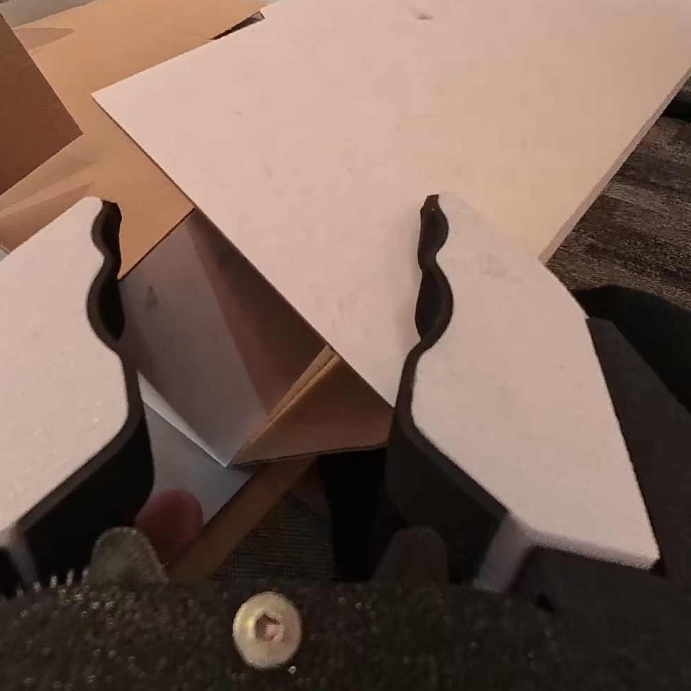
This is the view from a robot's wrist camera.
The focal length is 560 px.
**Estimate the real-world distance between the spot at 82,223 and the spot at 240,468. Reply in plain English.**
The straight-line distance between the spot at 82,223 and the spot at 240,468 is 12.1 cm.

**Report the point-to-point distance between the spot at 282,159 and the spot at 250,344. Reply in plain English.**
The distance separating the spot at 282,159 and the spot at 250,344 is roughly 5.0 cm.

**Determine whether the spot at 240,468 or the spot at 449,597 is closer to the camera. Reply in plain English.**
Looking at the spot at 240,468 and the spot at 449,597, what sits nearer the lens is the spot at 449,597.

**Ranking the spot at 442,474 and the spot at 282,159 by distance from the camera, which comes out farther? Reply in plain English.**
Seen from the camera, of the spot at 442,474 and the spot at 282,159 the further one is the spot at 282,159.

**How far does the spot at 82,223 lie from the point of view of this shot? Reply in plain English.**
In this image, the depth of the spot at 82,223 is roughly 10.2 cm.

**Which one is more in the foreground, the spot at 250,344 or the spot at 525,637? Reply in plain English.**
Between the spot at 250,344 and the spot at 525,637, the lens is nearest to the spot at 525,637.

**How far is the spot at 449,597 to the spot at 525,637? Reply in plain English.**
The vector from the spot at 449,597 to the spot at 525,637 has a length of 0.7 cm.

